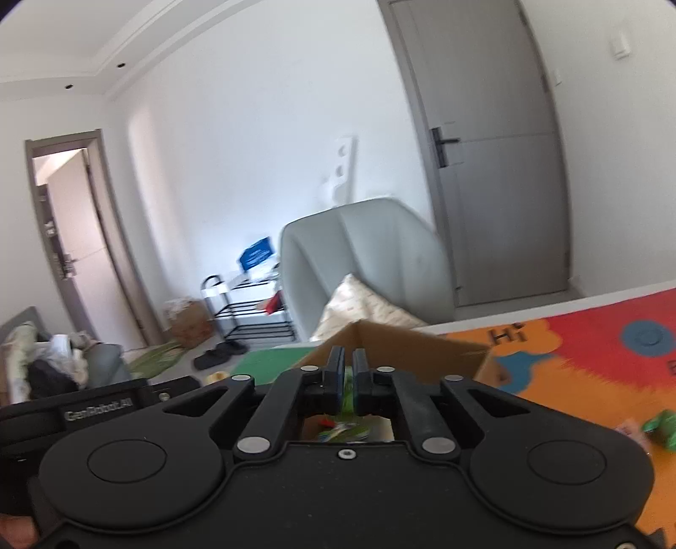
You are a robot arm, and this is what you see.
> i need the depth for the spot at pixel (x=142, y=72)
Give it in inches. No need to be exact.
approximately 68 in
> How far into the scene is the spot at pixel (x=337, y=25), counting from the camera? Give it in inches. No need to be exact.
approximately 56 in
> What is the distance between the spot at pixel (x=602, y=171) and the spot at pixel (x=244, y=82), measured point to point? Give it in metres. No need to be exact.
approximately 2.08 m
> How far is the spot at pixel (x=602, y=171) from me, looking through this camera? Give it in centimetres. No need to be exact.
approximately 103 cm
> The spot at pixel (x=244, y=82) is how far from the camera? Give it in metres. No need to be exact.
approximately 1.66 m
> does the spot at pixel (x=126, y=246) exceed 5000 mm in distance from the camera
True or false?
false
